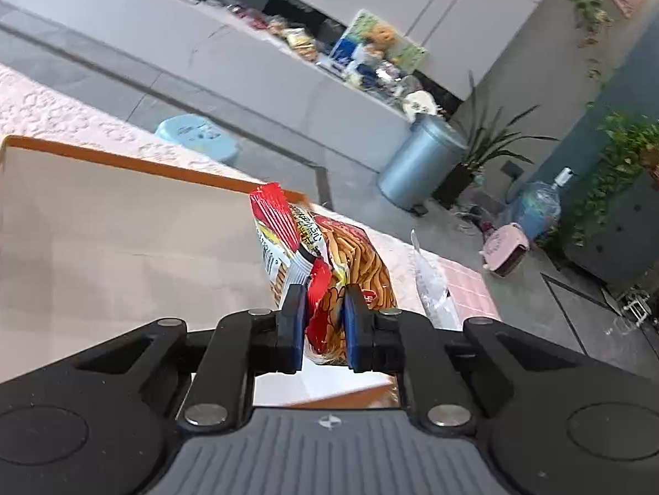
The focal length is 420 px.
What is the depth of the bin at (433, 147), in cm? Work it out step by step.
Real span: about 42.7 cm
Opposite edges: (396, 205), (448, 123)
Span in pixels = sqrt((448 - 396)^2 + (205 - 123)^2) = 97 px
Depth = focal length * real span / span in pixels = 420 * 42.7 / 97 = 184.9 cm
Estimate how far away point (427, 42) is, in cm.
186.5
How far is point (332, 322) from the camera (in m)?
0.135
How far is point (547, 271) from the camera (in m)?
2.403
